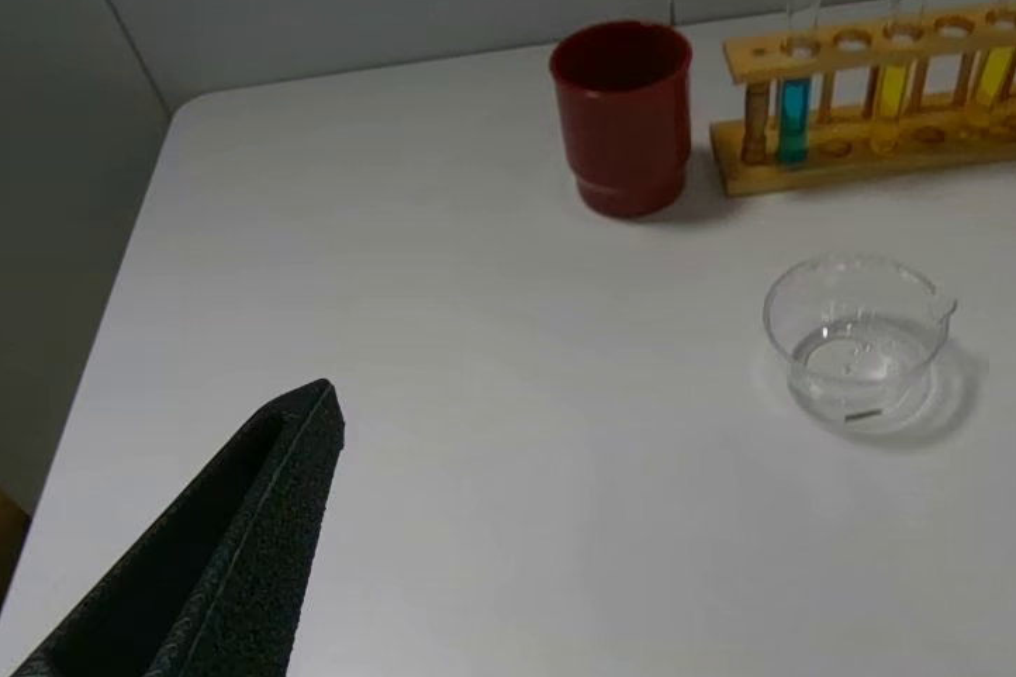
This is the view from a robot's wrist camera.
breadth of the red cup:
7 centimeters
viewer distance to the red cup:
55 centimeters
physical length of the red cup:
11 centimeters
